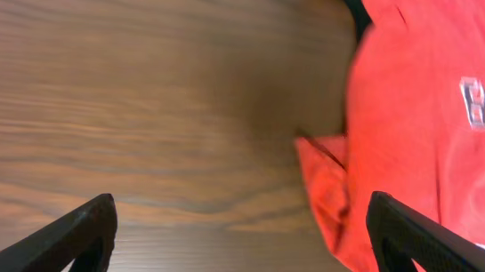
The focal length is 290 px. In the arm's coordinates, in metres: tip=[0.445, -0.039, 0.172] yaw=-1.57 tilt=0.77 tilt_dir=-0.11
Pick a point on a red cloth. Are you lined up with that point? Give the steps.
Red cloth: at (432, 148)
Going straight down, the gripper lands at: (218, 212)
Error right in the picture ≈ 0.202 m
Error up in the picture ≈ 0.060 m
Picture right, in the arm's axes = (cos(yaw), sin(yaw)) = (cos(-1.57), sin(-1.57)) = (0.001, -1.000)
Picture up, in the arm's axes = (-sin(yaw), cos(yaw)) = (1.000, 0.001)
Move = error right · picture right + error up · picture up = 0.202 · (0.001, -1.000) + 0.060 · (1.000, 0.001) = (0.060, -0.202) m
New position = tip + move = (0.445, -0.039) + (0.060, -0.202) = (0.505, -0.241) m
Length of the move = √(0.060² + (-0.202)²) = 0.211 m
Lined up (within 0.02 m)? 0.211 ≥ 0.02, so no
